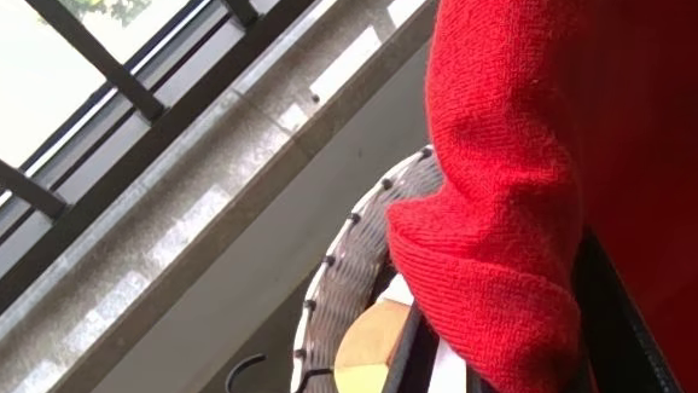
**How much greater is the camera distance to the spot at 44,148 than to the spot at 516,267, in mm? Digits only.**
718

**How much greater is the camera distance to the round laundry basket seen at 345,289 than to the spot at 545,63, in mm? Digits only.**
569

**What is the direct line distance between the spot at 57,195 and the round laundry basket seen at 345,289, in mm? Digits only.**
299

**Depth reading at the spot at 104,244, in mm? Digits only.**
810

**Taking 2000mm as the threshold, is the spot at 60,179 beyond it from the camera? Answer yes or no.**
no

